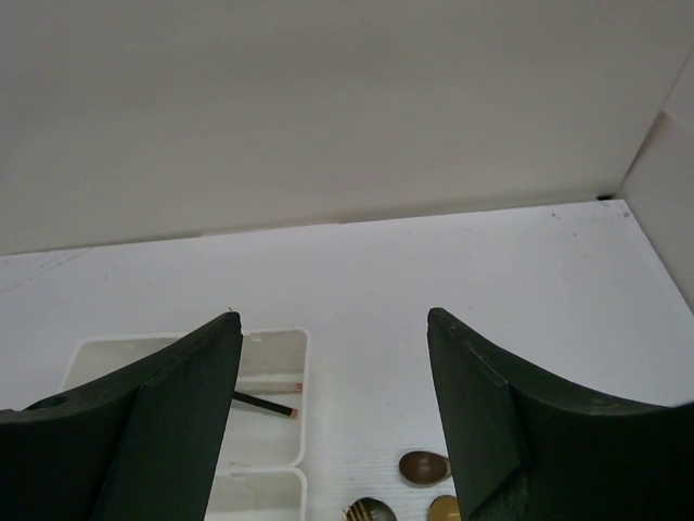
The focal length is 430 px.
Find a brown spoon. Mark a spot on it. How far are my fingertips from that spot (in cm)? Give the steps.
Where the fingertips would meet: at (334, 319), depth ~ 14.9 cm
Brown spoon: at (423, 467), depth ~ 42.9 cm
Ahead = object depth - fingertip depth = 42.9 - 14.9 = 28.0 cm
Right of the fingertips ~ 8.0 cm
Down from the fingertips ~ 18.5 cm
Total distance = sqrt(ahead**2 + right**2 + down**2) = sqrt(28.0**2 + 8.0**2 + 18.5**2) = 34.5 cm
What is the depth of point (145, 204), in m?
0.631
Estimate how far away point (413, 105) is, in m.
0.519
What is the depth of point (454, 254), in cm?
61.3
